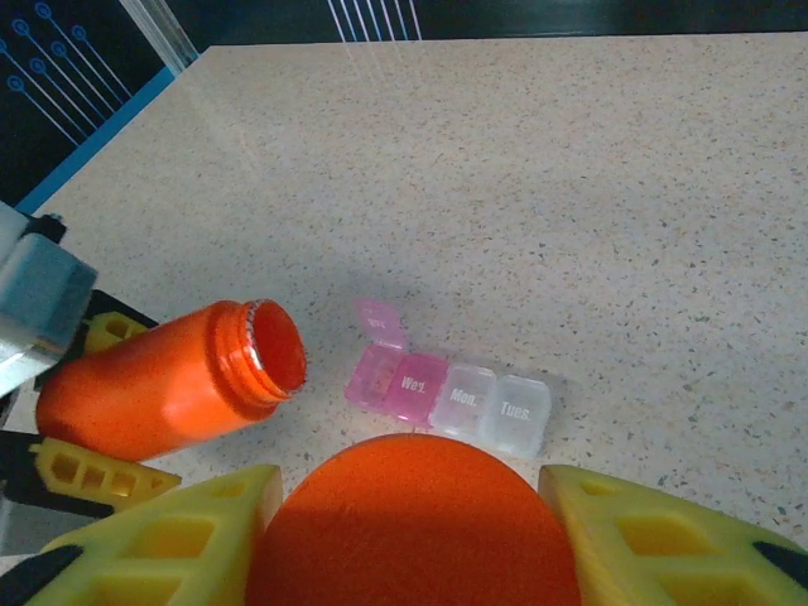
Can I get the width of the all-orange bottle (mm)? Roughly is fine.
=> 48mm
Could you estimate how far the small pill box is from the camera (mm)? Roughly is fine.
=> 262mm
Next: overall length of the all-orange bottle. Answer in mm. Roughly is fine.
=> 102mm
